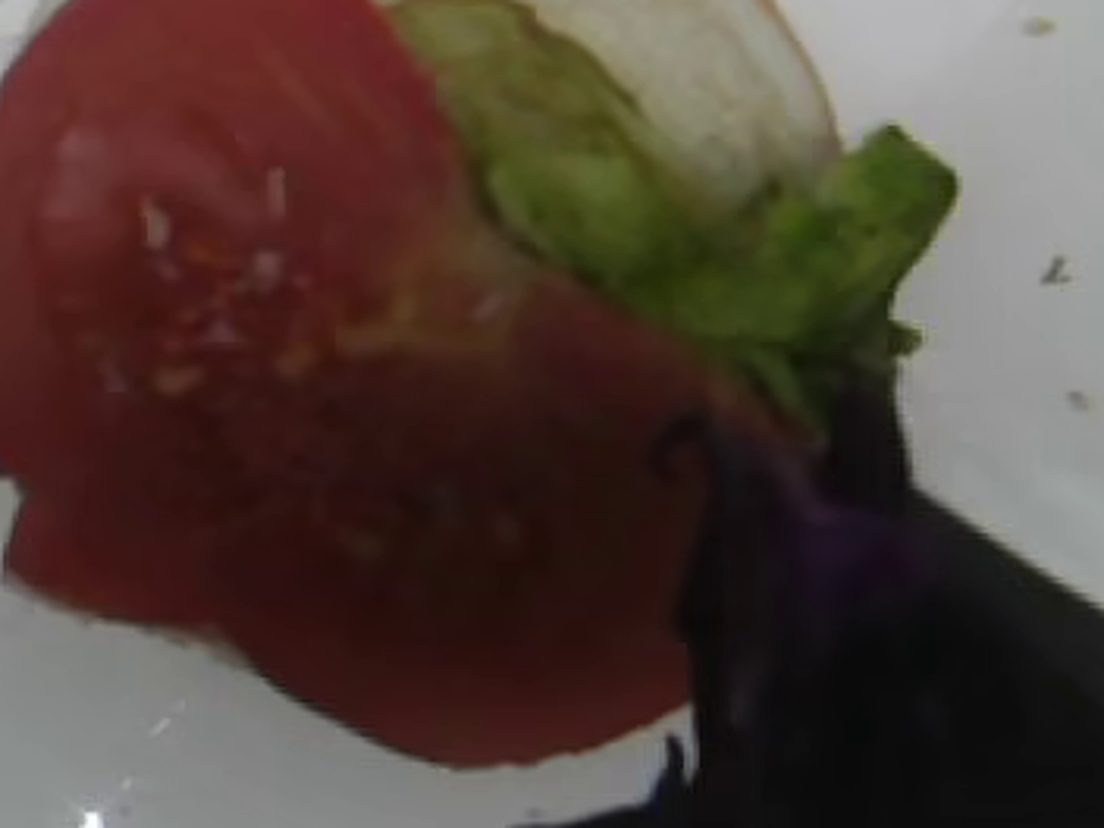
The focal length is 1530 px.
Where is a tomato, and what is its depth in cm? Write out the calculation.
Position in the image: (305, 424)
Opposite edges: (230, 641), (452, 135)
Size in pixels = sqrt((452 - 230)^2 + (641 - 135)^2) = 553 px
Physical size ≈ 5.1 cm
Depth = focal length * physical size / size in pixels = 1530 * 5.1 / 553 = 14.1 cm
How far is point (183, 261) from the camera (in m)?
0.14
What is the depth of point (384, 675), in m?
0.14
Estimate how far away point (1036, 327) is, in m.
0.17
